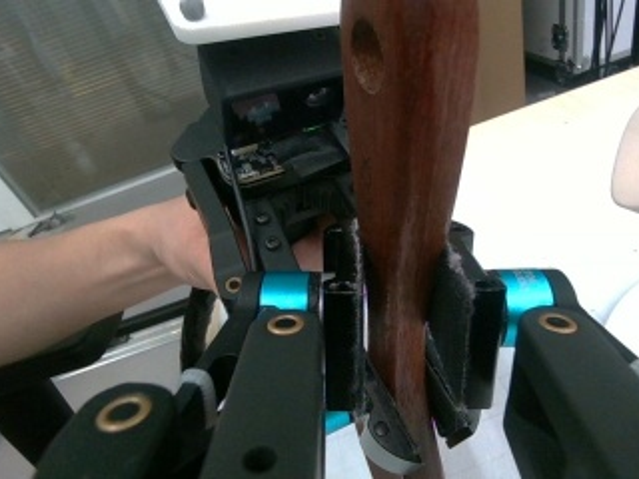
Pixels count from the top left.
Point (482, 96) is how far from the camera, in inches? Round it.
69
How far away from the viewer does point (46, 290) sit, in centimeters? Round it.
31
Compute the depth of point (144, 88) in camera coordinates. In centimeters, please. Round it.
236
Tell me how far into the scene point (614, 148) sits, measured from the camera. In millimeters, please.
368
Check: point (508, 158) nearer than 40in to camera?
yes
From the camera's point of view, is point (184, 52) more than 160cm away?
yes
